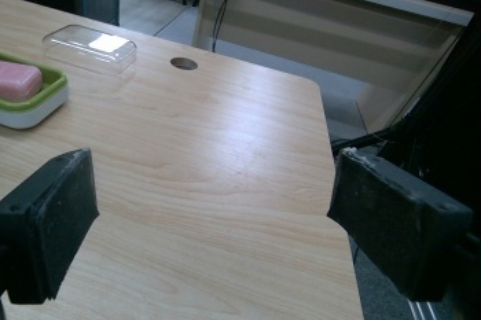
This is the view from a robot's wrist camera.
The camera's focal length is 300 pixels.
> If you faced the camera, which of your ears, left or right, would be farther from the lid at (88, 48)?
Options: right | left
left
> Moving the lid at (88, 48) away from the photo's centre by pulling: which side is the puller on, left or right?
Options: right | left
left
